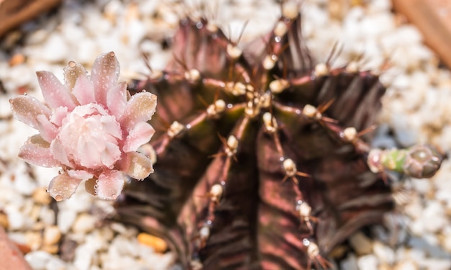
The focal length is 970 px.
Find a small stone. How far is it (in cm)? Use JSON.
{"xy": [153, 242], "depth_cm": 31.6}
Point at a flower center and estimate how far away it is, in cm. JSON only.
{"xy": [91, 137], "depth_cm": 21.9}
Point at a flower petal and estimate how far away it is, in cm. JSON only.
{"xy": [104, 75], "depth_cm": 23.1}
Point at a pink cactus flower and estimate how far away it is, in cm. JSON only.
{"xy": [87, 129], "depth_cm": 22.0}
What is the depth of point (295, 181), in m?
0.260
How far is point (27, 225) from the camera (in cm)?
31.2
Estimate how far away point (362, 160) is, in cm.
27.7
